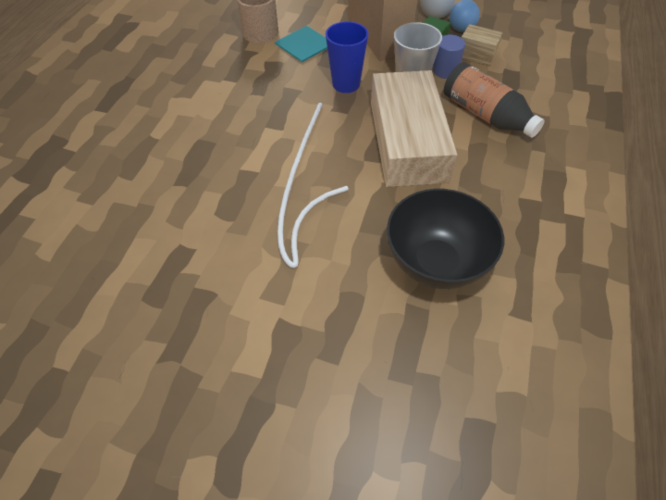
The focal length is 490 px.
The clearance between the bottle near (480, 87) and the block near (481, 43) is 73 mm.
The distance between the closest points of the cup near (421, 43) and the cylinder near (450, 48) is 10 mm.
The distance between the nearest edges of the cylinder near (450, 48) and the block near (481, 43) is 22 mm.
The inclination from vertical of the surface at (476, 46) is 0 deg.
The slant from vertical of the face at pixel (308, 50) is 89 deg.
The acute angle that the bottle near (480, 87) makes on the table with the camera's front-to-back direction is 40 deg.
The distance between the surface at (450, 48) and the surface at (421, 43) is 49 mm.
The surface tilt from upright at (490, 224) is 12 deg.
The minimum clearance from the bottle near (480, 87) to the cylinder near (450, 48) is 28 mm.
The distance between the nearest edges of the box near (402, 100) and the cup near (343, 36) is 35 mm.
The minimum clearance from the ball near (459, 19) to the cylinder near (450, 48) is 85 mm.
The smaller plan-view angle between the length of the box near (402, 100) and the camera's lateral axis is 86 deg.
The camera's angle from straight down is 35 deg.
